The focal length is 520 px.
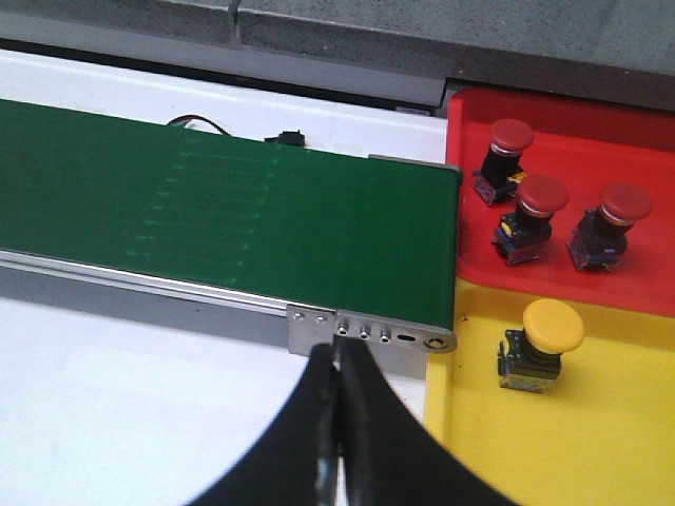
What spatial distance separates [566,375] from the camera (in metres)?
0.394

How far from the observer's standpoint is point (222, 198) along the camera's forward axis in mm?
397

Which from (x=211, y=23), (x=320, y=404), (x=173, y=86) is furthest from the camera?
(x=173, y=86)

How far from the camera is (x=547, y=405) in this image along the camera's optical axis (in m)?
0.379

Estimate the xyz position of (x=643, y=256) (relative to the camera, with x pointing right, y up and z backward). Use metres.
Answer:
(0.274, -0.014, -0.464)

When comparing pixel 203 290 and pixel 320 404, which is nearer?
pixel 320 404

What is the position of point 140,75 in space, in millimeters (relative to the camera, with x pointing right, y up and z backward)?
(-220, 188, -595)

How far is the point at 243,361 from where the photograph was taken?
39.3 centimetres

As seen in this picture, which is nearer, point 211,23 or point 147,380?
point 147,380

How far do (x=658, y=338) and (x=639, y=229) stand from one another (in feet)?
0.406

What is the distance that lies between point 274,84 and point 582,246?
365 mm

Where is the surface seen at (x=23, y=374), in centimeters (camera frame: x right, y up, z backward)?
(-22.4, -9.7, -37.9)

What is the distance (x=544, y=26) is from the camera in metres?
0.526

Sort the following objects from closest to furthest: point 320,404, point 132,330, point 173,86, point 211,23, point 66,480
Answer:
point 320,404, point 66,480, point 132,330, point 211,23, point 173,86

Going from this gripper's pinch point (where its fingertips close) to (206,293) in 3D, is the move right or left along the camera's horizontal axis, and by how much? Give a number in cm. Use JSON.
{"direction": "left", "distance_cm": 8.9}

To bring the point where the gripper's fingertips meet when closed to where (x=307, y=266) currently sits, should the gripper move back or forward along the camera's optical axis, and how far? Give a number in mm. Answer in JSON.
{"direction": "forward", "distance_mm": 247}

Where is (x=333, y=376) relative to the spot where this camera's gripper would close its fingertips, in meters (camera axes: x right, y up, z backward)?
(-0.003, 0.007, 0.021)

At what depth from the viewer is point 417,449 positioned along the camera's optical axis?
7.2 cm

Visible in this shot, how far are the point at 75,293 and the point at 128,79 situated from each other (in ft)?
0.919

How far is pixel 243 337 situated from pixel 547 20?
43.5cm

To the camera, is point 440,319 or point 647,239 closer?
point 440,319

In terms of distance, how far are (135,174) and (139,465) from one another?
0.211 metres

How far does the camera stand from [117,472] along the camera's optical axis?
0.341 m

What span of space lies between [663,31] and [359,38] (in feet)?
1.025

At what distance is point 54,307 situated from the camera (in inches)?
16.31

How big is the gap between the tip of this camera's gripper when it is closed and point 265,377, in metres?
0.284

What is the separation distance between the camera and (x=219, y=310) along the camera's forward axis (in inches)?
16.52
